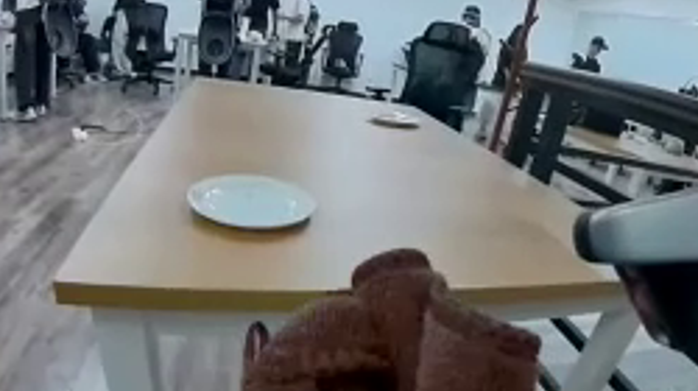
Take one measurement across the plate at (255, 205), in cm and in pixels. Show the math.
Actual size ≈ 14.6 cm
Edge pixels: (191, 203), (314, 203)
Size in the image = 314 − 191 = 123 px
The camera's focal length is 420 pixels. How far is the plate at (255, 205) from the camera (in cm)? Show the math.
Depth = focal length × actual size / size in the image = 420 × 14.6 / 123 = 49.9 cm
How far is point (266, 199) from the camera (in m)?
0.505
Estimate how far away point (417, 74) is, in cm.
263.3
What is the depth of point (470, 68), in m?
2.503
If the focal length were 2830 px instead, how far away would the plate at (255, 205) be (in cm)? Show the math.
Depth = focal length × actual size / size in the image = 2830 × 14.6 / 123 = 335.9 cm
